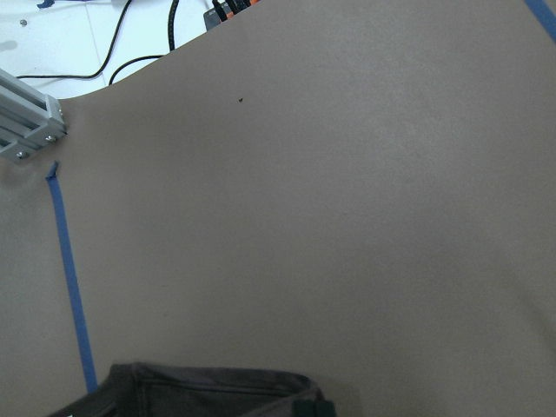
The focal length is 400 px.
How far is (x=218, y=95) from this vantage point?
1.092 ft

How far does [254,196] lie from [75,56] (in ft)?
1.317

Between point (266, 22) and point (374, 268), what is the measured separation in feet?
0.725

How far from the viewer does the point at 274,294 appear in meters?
0.279

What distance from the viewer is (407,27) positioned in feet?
0.980

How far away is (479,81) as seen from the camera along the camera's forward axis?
0.897 ft

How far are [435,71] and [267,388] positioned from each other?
0.247 m

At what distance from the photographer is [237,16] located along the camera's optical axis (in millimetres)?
347

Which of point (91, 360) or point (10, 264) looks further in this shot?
point (10, 264)

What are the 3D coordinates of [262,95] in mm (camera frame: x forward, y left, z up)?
(321, 13, 90)

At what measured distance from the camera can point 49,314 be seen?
1.082ft

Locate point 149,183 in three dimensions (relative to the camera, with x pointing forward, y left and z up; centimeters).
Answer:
(33.1, 10.7, 1.9)

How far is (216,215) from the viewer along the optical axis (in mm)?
307

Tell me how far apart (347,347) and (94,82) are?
460 mm

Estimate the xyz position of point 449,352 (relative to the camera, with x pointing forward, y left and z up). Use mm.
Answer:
(240, -102, -87)

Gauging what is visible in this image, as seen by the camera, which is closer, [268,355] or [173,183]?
[268,355]

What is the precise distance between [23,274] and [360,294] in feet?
0.944

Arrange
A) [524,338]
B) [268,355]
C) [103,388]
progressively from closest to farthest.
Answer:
[524,338] → [268,355] → [103,388]

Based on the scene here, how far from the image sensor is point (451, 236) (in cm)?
25.5

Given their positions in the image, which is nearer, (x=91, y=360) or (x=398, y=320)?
(x=398, y=320)

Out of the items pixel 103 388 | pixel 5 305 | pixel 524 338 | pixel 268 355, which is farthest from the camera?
pixel 5 305

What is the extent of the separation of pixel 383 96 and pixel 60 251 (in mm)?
291

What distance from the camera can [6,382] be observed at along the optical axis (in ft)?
1.068
